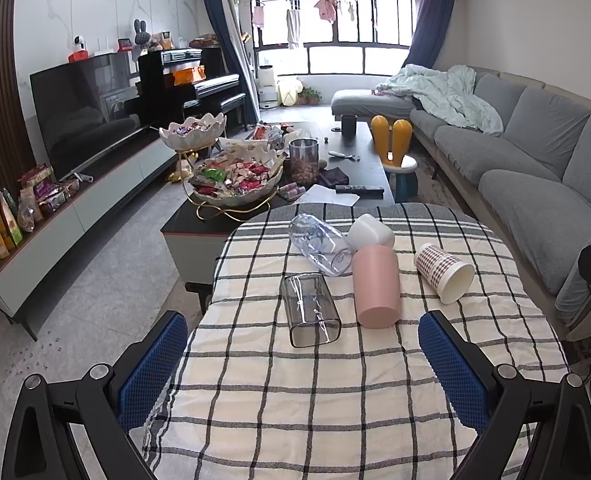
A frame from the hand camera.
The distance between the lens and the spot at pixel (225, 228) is 30 inches.
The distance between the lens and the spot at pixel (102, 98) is 59 inches.
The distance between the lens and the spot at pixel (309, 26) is 139 inches.
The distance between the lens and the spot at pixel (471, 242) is 20 inches.
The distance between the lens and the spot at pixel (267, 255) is 20 inches.
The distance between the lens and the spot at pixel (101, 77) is 56 inches.
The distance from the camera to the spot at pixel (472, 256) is 18 inches.
